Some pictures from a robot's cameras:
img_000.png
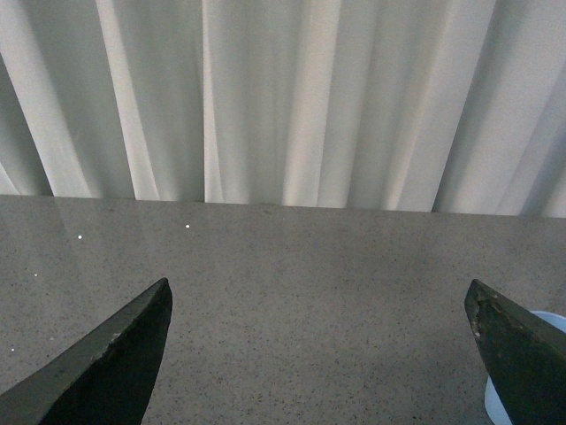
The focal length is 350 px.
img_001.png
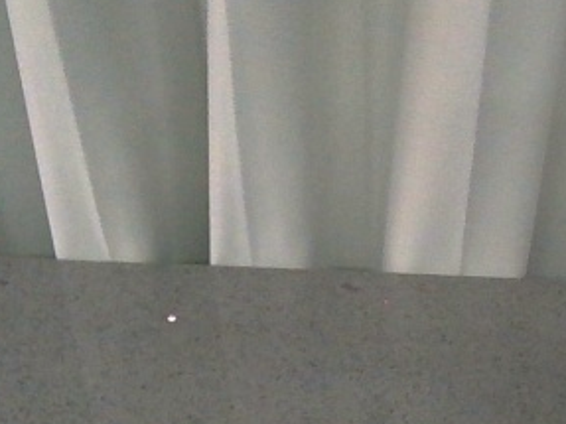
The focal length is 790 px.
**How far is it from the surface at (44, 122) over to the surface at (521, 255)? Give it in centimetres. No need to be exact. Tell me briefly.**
Approximately 40 centimeters.

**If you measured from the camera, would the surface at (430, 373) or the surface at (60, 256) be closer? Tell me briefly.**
The surface at (430, 373).

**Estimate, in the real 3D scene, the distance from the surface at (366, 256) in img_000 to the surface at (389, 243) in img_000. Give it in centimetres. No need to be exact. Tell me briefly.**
The distance is about 6 centimeters.

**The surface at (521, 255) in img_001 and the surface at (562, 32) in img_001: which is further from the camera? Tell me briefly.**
The surface at (521, 255) in img_001 is further away.

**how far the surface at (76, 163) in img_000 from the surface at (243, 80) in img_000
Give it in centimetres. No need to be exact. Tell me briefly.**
About 34 centimeters.

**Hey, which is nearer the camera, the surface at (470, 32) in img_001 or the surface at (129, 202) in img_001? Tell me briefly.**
the surface at (470, 32) in img_001

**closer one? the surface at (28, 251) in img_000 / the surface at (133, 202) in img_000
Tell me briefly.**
It looks like the surface at (28, 251) in img_000 is nearer.

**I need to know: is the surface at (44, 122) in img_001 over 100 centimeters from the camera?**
no

